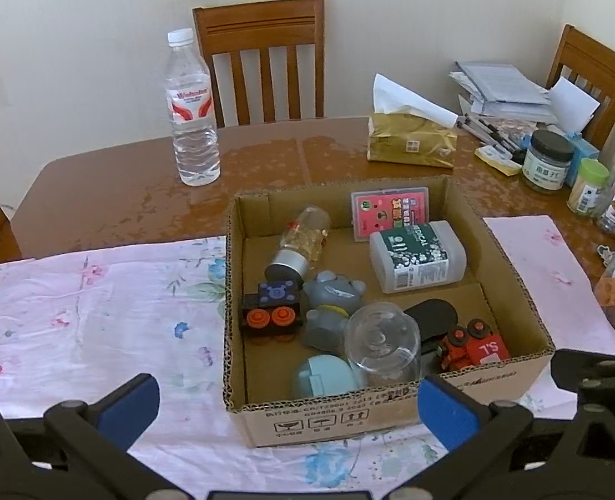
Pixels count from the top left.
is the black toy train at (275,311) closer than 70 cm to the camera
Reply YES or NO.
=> YES
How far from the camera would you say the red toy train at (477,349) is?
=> 30.5 cm
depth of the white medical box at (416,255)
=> 37.6 cm
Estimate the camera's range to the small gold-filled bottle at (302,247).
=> 39.2 cm
